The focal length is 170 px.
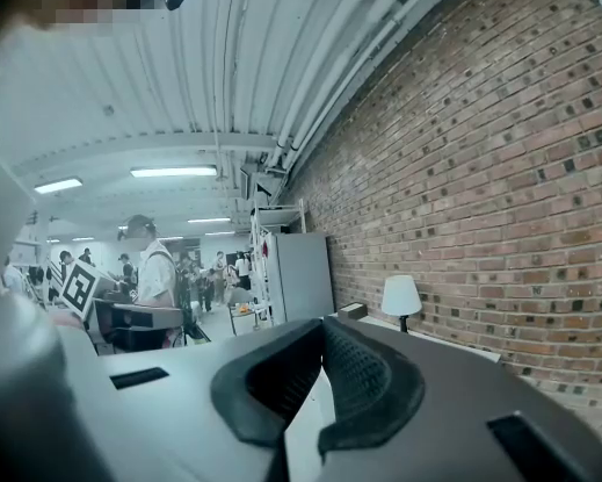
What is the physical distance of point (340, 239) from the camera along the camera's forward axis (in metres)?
1.590

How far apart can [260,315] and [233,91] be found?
2.872m

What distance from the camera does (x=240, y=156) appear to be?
2621 millimetres

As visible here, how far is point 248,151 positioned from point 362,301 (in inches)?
101.69

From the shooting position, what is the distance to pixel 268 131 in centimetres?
209.5

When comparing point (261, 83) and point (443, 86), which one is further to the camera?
point (261, 83)

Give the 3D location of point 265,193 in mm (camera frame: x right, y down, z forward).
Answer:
(-593, -764, 2779)

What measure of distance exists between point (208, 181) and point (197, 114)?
175.9 centimetres

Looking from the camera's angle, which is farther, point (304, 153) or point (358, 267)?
point (304, 153)

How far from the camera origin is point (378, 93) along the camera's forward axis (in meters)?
0.905

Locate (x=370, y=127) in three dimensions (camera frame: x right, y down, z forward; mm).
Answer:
(484, -819, 1045)

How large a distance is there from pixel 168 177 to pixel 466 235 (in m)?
4.060

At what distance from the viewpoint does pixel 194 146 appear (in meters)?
1.845

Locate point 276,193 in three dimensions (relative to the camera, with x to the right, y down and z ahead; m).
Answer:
(-0.476, -0.901, 3.275)

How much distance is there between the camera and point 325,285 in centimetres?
166.0

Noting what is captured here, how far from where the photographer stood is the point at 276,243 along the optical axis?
156.0 centimetres

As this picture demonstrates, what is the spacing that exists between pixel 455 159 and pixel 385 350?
3.005 feet

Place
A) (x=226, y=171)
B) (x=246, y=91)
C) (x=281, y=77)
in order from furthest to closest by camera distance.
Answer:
(x=226, y=171), (x=246, y=91), (x=281, y=77)

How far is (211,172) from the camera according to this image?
2.144m

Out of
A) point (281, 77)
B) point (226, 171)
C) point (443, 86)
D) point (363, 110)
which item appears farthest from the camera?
point (226, 171)

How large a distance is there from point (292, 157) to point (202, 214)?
3.351 meters

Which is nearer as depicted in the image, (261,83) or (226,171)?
(261,83)

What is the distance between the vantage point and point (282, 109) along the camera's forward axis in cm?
172.3
